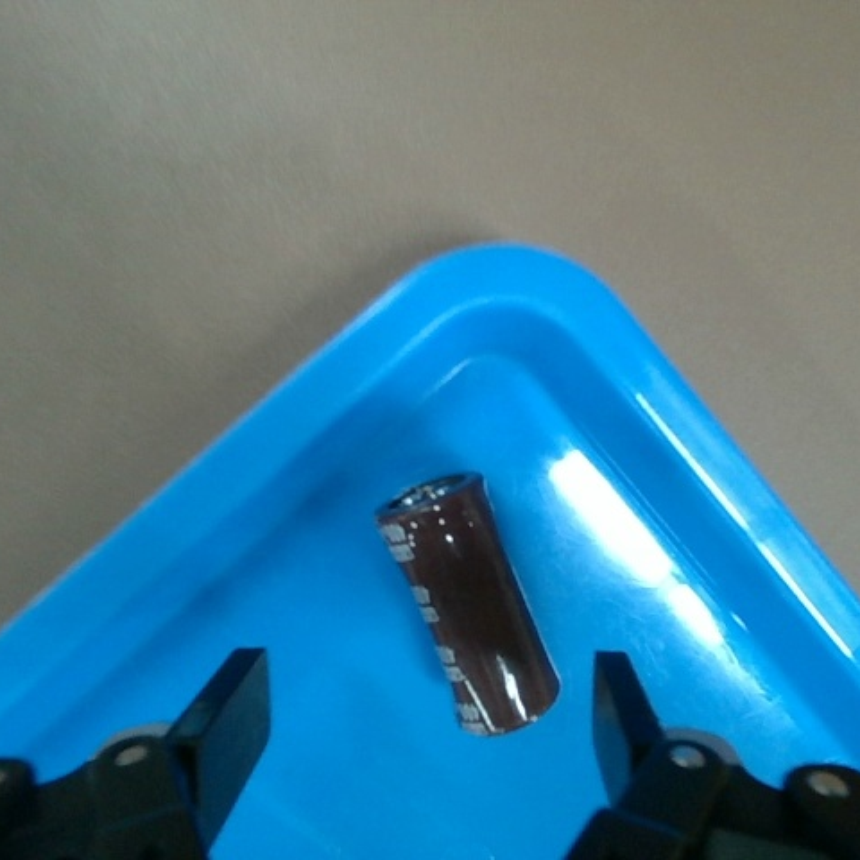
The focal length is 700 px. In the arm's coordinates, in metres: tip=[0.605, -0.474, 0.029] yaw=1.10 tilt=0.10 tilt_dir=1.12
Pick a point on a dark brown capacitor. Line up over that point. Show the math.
Dark brown capacitor: pixel (468, 601)
Spot straight below the gripper: (425, 650)
Gap right in the picture: about 0.010 m
Gap up in the picture: about 0.023 m
Picture right, in the arm's axes = (cos(yaw), sin(yaw)) = (cos(1.10), sin(1.10)) = (0.454, 0.891)
Picture up, in the arm's axes = (-sin(yaw), cos(yaw)) = (-0.891, 0.454)
Move = gap right * picture right + gap up * picture up = 0.010 * (0.454, 0.891) + 0.023 * (-0.891, 0.454) = (-0.016, 0.019) m
New position = tip + move = (0.605, -0.474) + (-0.016, 0.019) = (0.589, -0.455) m
Distance to move = sqrt((-0.016)^2 + 0.019^2) = 0.025 m
Lined up already (within 0.02 m)? 0.025 >= 0.02, so no
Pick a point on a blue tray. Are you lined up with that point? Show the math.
Blue tray: pixel (486, 303)
Spot straight below the gripper: (425, 650)
Gap right in the picture: about 0.015 m
Gap up in the picture: about 0.093 m
Picture right, in the arm's axes = (cos(yaw), sin(yaw)) = (cos(1.10), sin(1.10)) = (0.454, 0.891)
Picture up, in the arm's axes = (-sin(yaw), cos(yaw)) = (-0.891, 0.454)
Move = gap right * picture right + gap up * picture up = 0.015 * (0.454, 0.891) + 0.093 * (-0.891, 0.454) = (-0.076, 0.056) m
New position = tip + move = (0.605, -0.474) + (-0.076, 0.056) = (0.529, -0.418) m
Distance to move = sqrt((-0.076)^2 + 0.056^2) = 0.094 m
Lined up (within 0.02 m)? 0.094 >= 0.02, so no
